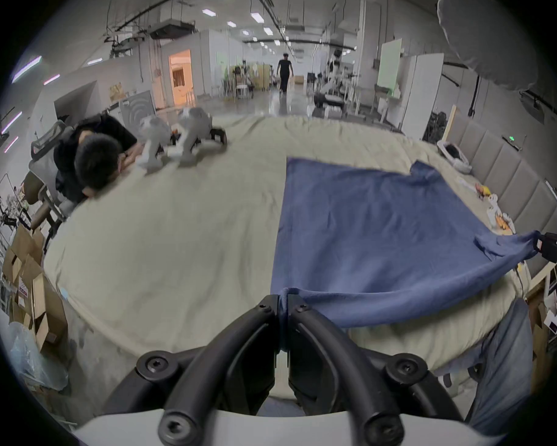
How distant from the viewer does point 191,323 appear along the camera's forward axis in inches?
7.38

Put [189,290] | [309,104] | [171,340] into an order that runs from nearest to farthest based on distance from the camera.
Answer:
[171,340], [189,290], [309,104]

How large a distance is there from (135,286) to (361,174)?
1.875ft

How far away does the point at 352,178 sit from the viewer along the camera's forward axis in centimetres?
41.8

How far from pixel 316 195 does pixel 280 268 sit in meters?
0.186

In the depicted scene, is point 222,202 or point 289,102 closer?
point 222,202

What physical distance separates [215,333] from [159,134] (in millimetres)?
614

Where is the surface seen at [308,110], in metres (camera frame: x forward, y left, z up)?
(3.318, -0.648, 2.517)

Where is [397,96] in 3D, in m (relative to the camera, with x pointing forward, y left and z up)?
(2.332, -2.407, 2.583)

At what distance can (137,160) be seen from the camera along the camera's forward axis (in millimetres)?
416

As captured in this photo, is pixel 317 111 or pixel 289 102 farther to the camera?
pixel 289 102

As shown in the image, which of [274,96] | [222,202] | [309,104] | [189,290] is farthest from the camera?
[274,96]

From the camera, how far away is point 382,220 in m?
0.318

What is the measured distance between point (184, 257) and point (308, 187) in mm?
291

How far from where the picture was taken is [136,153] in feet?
1.855

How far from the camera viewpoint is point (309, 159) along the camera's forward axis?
48.5cm

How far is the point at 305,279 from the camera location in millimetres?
236

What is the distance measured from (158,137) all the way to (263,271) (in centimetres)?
57.5

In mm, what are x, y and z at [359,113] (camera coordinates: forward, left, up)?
(3382, -1949, 2683)

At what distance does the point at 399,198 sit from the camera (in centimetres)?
37.6

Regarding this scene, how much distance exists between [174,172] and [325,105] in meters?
3.847

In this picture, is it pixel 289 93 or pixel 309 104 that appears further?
pixel 289 93

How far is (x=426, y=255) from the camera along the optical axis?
25.7 cm
